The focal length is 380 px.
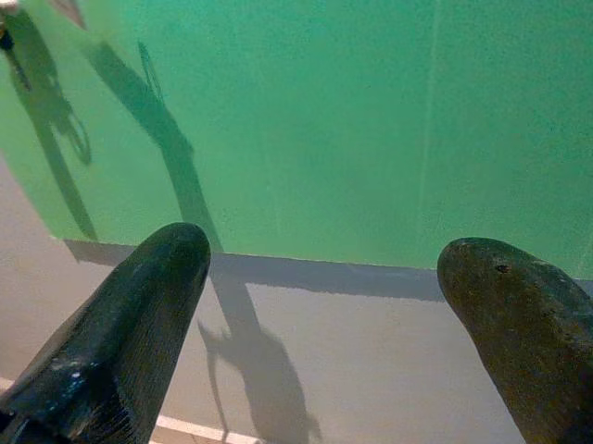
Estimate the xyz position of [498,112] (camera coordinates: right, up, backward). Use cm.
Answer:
(12.8, 6.7, -23.6)

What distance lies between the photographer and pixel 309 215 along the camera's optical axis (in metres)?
0.32

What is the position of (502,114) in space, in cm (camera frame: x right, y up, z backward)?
(13.0, 6.6, -23.6)

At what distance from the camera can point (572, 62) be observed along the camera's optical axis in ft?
0.69

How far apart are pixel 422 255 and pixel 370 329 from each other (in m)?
0.14

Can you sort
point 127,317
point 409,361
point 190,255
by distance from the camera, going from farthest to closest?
point 409,361
point 190,255
point 127,317

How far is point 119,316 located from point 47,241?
1.607 feet

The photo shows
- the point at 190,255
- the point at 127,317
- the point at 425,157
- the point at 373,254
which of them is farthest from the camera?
the point at 373,254

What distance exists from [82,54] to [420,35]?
24.4 cm

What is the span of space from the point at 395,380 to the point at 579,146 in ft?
1.09

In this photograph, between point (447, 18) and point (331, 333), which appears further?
point (331, 333)

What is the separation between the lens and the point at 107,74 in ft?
0.95

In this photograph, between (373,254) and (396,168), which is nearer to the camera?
(396,168)

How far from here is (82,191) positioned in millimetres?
375

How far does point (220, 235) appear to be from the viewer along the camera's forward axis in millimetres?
362

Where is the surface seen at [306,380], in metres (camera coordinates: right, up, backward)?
(0.014, -0.220, -0.510)

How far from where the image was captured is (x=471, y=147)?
9.94 inches

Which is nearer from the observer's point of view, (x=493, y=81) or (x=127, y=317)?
(x=127, y=317)

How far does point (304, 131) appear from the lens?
0.905 feet

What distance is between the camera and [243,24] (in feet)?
0.80

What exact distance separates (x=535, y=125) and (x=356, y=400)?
1.353 feet

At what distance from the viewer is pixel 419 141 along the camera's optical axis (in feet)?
0.85

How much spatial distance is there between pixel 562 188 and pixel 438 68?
4.69 inches
